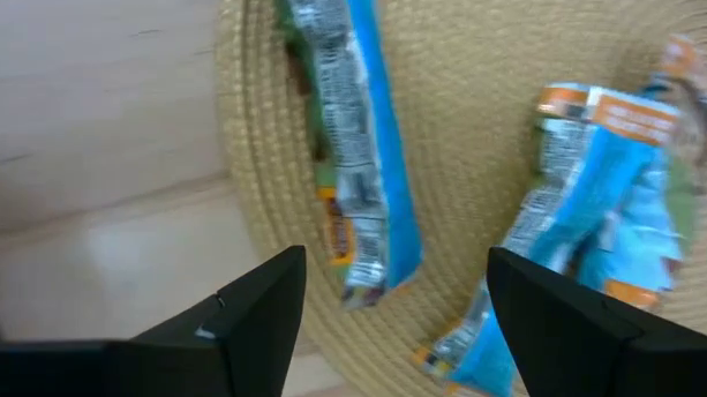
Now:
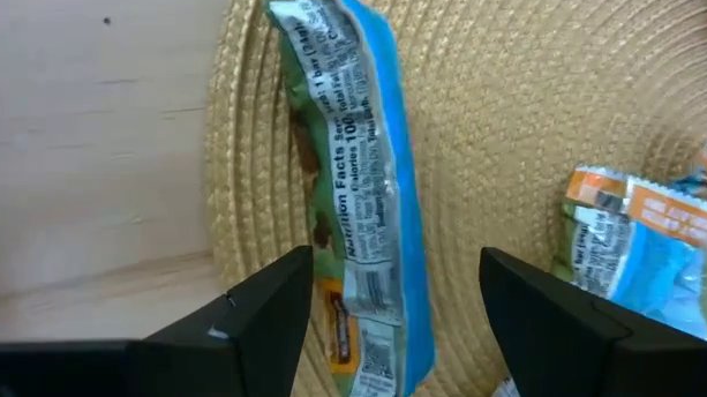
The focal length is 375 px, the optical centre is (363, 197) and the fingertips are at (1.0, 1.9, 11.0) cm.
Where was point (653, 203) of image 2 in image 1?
[617, 110]
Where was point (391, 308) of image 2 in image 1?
[376, 204]
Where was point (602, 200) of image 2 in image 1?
[570, 111]
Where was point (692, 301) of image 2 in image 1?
[656, 200]
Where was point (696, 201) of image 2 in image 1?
[659, 105]
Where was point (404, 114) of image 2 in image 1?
[379, 44]
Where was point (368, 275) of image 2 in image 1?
[355, 176]
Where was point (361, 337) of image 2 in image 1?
[355, 235]
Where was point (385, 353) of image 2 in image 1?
[374, 244]
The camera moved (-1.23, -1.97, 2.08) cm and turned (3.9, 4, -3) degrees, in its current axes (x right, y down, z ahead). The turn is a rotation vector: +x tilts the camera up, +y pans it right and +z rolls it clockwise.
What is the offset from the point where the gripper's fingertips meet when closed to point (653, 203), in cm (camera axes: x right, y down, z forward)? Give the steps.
In image 1: (617, 110)
Lens distortion: small
Corrected for the turn = (617, 110) rotated by (-3.9, -4, 3) degrees = (581, 152)
Parallax in x = 581 - 653 = -72 px
Pixels from centre = 581 - 363 = 218 px
Depth = (focal length * move right - pixels from centre * move ahead) / parallax = (375 * (-1.23) - 218 * 2.08) / (-72) = (-461.25 - 453.44) / (-72) = -914.69 / (-72) = 12.7 cm
Right of the camera ≈ 10.0 cm
Down from the camera ≈ 0.2 cm
Offset = (right, down, depth) - fingertips = (10.0, 0.2, 12.7) - (1.0, 1.9, 11.0) = (9.0, -1.7, 1.7) cm
Between the fingers? no
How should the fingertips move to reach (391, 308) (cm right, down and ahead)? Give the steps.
In image 1: (376, 204)
Lens distortion: small
Corrected for the turn = (376, 204) rotated by (-3.9, -4, 3) degrees = (349, 230)
Parallax in y = 230 - 308 = -78 px
Pixels from centre = 230 - 197 = 33 px
Depth = (focal length * move down - pixels from centre * move ahead) / parallax = (375 * (-1.97) - 33 * 2.08) / (-78) = (-738.75 - 68.64) / (-78) = -807.39 / (-78) = 10.4 cm
Right of the camera = (x - centre x) * depth / focal length = (391 - 363) * 10.4 / 375 = 0.8 cm
Down from the camera = (y - centre y) * depth / focal length = (308 - 197) * 10.4 / 375 = 3.1 cm
Offset = (right, down, depth) - fingertips = (0.8, 3.1, 10.4) - (1.0, 1.9, 11.0) = (-0.2, 1.2, -0.6) cm
Between the fingers? yes
